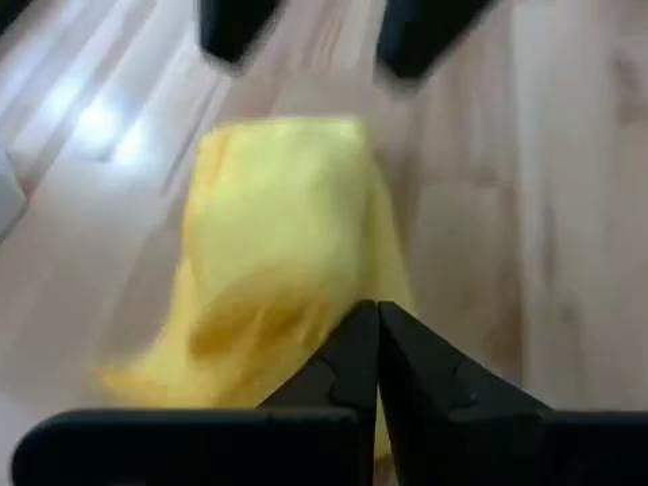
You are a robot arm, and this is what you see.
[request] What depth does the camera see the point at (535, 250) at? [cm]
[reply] 17.8
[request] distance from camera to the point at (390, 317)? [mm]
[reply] 93
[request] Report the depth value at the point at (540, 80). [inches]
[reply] 8.8
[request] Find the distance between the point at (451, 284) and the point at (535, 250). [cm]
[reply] 3.8
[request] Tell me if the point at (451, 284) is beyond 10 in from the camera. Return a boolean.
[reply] False
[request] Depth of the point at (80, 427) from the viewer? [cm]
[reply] 3.4
